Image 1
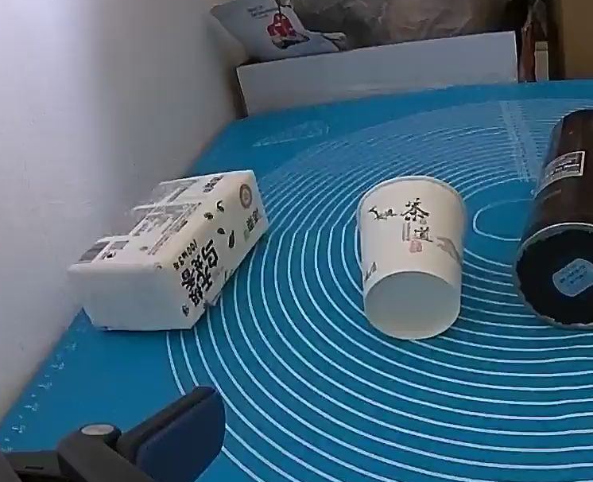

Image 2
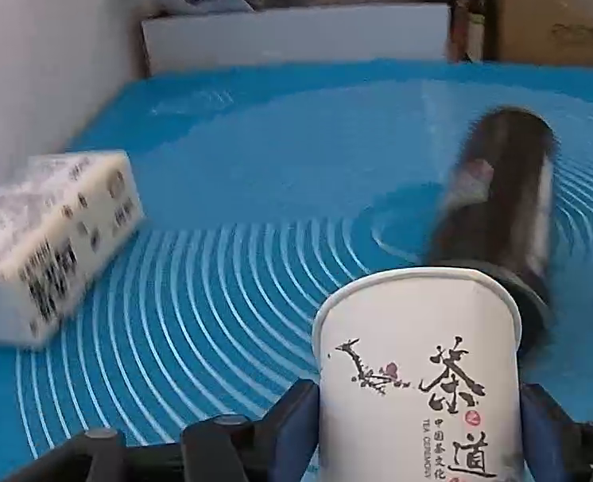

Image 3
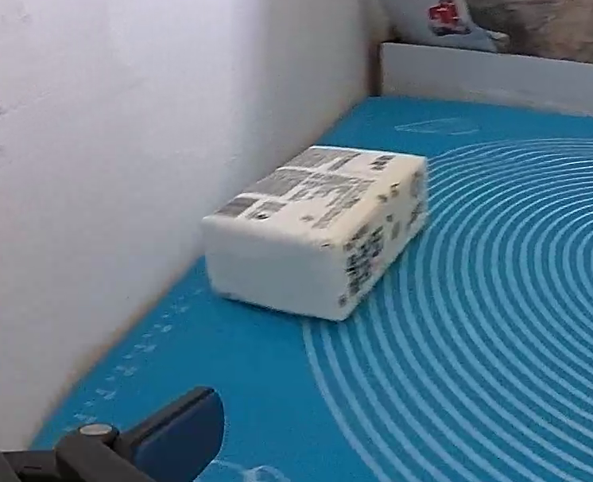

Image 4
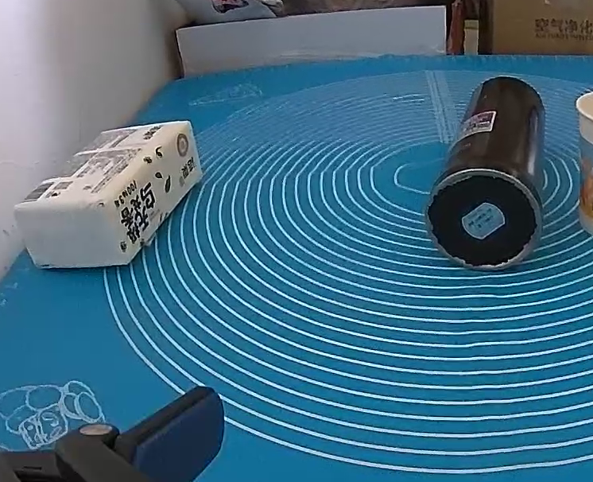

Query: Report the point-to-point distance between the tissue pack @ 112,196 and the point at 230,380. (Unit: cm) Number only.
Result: 14.8
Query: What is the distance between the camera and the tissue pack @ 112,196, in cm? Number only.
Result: 36.7
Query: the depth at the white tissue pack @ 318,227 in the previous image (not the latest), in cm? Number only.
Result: 30.5
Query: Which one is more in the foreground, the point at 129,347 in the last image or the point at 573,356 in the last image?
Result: point at 573,356 in the last image
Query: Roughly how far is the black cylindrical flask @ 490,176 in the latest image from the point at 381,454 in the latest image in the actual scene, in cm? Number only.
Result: 15.9
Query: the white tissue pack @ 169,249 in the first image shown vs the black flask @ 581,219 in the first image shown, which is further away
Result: white tissue pack
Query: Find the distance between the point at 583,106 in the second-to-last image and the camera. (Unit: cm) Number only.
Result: 61.7
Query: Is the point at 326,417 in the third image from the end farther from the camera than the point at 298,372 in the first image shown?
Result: no
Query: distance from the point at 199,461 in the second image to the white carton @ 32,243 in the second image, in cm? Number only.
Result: 24.1
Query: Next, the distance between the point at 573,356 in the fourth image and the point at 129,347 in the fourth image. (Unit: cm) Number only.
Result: 23.9
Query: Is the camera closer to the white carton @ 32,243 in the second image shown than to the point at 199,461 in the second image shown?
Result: no
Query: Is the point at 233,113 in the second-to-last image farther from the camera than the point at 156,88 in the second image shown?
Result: no
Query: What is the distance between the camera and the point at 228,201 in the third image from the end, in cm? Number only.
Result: 41.7
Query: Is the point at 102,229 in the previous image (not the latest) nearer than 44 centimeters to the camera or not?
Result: yes
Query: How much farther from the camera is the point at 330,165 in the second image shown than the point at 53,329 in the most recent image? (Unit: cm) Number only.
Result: 9.9
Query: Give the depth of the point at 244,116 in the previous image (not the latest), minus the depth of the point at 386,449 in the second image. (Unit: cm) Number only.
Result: 32.7
